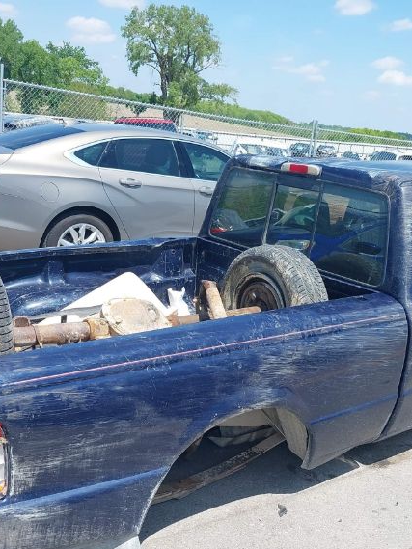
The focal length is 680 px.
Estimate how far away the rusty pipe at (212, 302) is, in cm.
379.6
